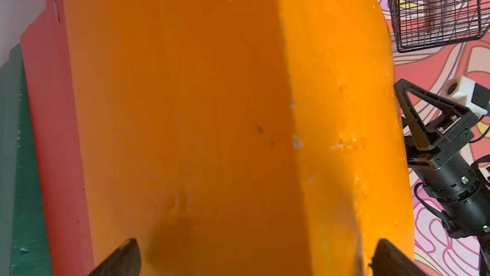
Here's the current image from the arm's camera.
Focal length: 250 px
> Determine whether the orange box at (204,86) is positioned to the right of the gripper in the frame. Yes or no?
No.
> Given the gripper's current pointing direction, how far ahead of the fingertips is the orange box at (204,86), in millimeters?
10mm.
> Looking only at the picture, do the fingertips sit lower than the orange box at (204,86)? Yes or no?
Yes.
